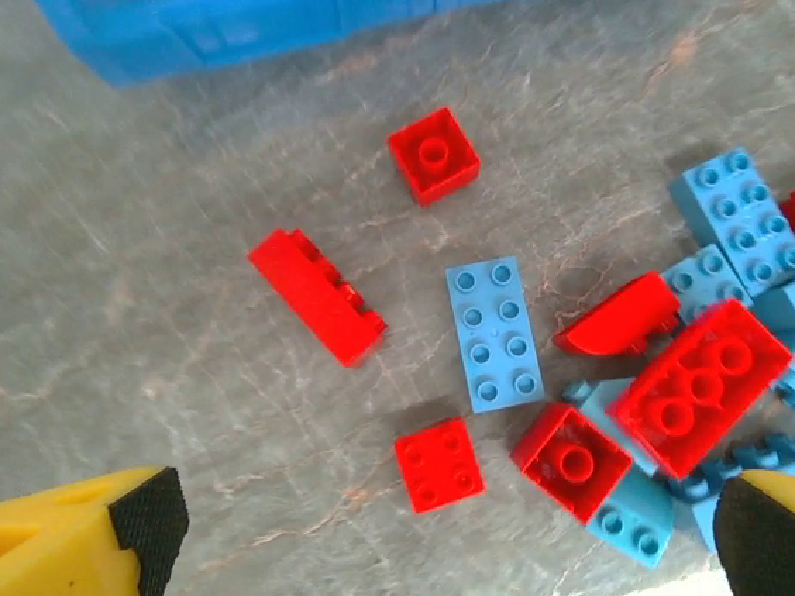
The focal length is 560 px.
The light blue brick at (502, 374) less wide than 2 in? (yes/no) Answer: Yes
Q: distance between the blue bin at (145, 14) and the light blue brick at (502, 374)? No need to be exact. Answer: Roughly 8 in.
